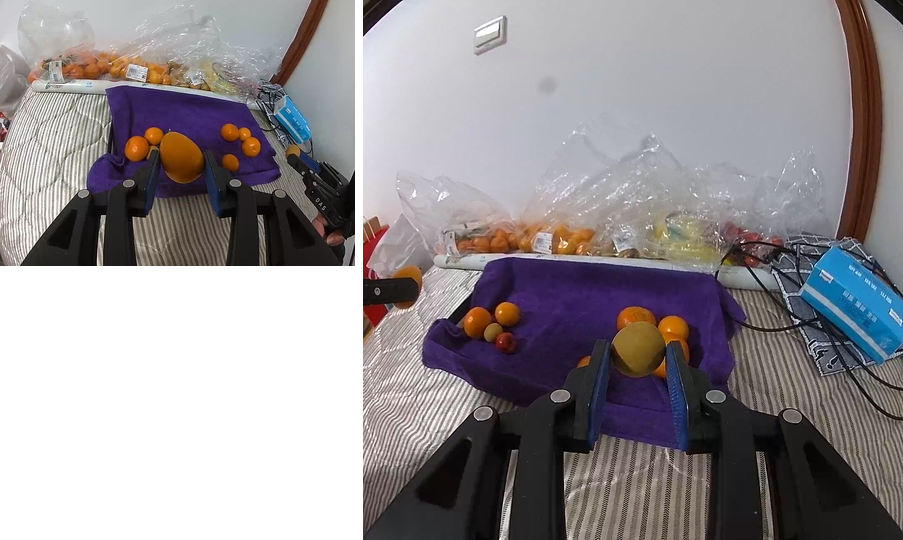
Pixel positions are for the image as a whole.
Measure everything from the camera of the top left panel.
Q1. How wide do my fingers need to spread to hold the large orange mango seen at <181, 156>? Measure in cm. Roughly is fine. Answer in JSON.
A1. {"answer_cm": 3}

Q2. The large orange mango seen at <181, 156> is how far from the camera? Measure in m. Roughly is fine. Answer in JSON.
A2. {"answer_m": 0.11}

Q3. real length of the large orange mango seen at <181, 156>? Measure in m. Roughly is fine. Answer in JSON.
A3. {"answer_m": 0.04}

